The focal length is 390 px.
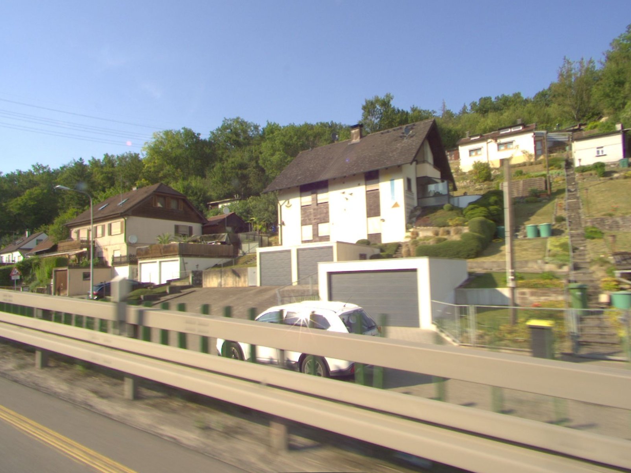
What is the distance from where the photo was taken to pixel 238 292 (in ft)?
77.4

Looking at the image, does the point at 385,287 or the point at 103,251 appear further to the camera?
the point at 103,251

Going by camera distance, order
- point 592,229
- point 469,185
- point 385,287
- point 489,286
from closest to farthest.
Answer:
1. point 385,287
2. point 489,286
3. point 592,229
4. point 469,185

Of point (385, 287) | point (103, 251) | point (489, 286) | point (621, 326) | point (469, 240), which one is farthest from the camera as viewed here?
point (103, 251)

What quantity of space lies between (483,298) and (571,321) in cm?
441

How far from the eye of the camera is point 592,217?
26351mm

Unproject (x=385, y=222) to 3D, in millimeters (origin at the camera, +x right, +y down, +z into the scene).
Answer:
(5303, -1001, 29473)

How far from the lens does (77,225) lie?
44604 mm

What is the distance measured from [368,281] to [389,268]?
118 centimetres

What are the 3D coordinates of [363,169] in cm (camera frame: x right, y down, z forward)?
(371, -497, 3007)

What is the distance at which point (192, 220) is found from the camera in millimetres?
44755

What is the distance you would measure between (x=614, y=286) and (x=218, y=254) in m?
28.5

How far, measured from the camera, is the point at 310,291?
21.1 m

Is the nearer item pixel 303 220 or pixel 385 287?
pixel 385 287

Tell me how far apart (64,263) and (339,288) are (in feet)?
110

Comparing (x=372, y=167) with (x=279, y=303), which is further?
(x=372, y=167)

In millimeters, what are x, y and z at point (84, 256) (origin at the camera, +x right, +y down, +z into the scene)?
(-22740, 1934, 38415)

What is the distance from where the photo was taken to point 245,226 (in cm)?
4720

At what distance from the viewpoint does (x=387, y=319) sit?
15.4 meters

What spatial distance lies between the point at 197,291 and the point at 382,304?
15.0 meters

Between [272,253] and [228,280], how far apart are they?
14.1 feet

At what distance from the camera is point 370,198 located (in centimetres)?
3022

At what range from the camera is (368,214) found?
1191 inches
